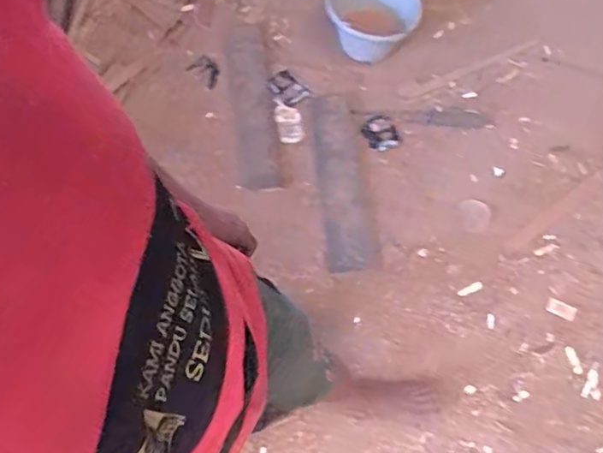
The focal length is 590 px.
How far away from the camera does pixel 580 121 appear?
1.81 metres

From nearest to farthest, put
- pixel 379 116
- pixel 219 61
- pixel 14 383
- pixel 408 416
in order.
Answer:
pixel 14 383
pixel 408 416
pixel 379 116
pixel 219 61

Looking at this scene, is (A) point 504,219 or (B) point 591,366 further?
(A) point 504,219

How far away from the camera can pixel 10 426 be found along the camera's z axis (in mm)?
244

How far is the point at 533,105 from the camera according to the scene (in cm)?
183.3

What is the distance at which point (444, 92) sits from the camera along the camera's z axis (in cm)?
182.5

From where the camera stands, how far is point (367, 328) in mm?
1529

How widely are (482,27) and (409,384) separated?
3.946ft

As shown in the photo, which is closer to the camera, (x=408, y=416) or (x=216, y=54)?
(x=408, y=416)

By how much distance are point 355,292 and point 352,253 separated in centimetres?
10.8

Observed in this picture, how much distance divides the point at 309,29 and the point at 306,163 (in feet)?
1.58

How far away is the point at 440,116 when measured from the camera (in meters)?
1.77

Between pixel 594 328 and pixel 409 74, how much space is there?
0.92 metres

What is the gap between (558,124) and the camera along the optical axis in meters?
1.80

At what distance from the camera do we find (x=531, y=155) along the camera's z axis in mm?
1725

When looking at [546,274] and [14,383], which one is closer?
[14,383]

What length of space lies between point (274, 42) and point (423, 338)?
106.9 cm

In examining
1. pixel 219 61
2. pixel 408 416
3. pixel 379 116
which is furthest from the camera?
pixel 219 61

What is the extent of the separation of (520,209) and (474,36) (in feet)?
2.05

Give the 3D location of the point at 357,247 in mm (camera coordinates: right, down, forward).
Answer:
(153, 59, 1613)

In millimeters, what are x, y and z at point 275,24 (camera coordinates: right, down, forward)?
(-86, -673, 1955)

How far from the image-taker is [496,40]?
6.336ft

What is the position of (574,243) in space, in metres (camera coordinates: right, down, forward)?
(0.748, 0.047, 1.611)
